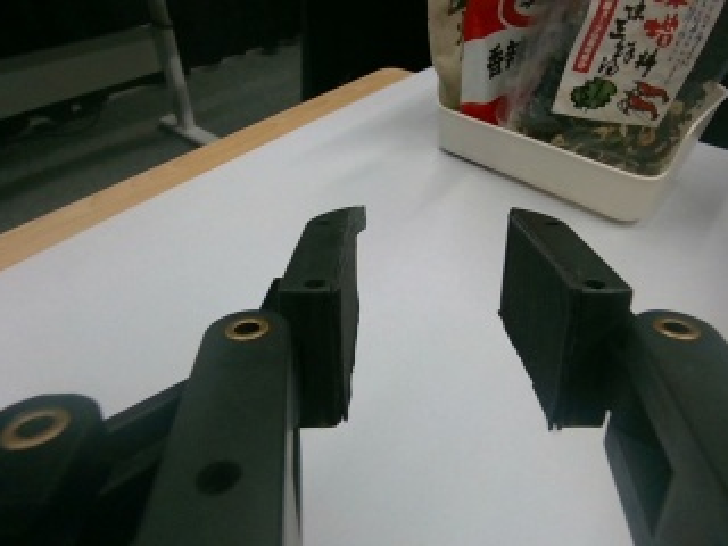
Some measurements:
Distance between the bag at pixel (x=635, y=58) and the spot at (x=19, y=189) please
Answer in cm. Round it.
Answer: 186 centimetres
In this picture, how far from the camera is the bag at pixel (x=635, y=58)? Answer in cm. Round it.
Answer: 36 centimetres
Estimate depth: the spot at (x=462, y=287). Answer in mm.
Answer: 354 millimetres
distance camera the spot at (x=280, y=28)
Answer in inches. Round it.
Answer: 104 inches
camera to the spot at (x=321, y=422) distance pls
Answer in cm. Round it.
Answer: 9 centimetres
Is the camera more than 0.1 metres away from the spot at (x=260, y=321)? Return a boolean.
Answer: false
